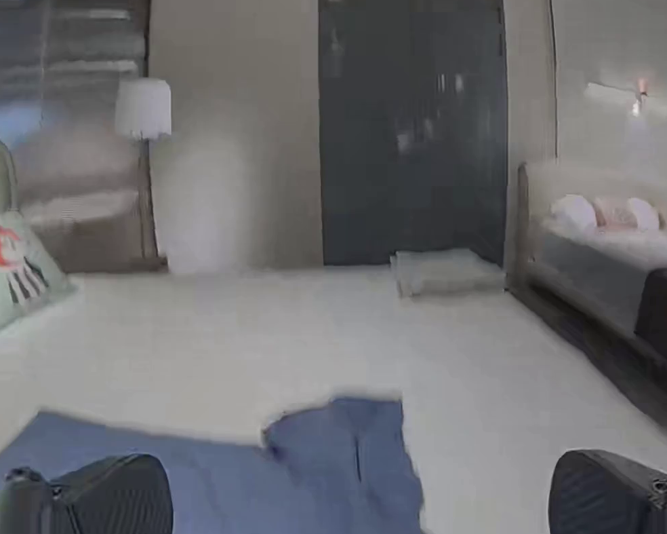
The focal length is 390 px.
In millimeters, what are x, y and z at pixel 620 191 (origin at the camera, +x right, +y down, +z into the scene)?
(2253, -620, 2441)

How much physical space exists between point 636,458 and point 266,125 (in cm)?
284.3

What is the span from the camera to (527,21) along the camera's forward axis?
7.924 ft

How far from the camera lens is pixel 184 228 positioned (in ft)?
9.531

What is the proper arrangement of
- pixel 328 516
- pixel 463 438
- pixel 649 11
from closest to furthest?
pixel 328 516 < pixel 463 438 < pixel 649 11

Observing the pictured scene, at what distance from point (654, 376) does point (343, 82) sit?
266.2cm

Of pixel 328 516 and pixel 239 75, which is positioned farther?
pixel 239 75

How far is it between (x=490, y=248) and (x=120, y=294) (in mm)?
2619

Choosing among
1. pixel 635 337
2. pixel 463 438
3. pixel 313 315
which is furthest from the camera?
pixel 635 337

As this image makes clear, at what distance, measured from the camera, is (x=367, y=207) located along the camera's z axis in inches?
112.09

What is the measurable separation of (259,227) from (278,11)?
5.510 ft

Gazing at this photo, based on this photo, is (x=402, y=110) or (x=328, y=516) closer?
(x=328, y=516)

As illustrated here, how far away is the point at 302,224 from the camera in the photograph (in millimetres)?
2887

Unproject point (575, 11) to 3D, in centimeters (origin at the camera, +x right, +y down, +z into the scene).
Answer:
(196.9, -217.2, 233.0)

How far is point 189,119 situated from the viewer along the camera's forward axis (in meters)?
2.717

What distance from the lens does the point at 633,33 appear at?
2313 millimetres

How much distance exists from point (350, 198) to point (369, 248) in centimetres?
40.6

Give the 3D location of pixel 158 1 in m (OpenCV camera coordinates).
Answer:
(-1.486, -2.169, 2.491)

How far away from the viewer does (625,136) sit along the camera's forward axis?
2558 mm

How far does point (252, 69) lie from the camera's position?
2621 millimetres

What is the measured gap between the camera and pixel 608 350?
1616mm

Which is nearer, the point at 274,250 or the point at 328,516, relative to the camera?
the point at 328,516

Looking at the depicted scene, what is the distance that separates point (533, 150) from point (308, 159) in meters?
1.767
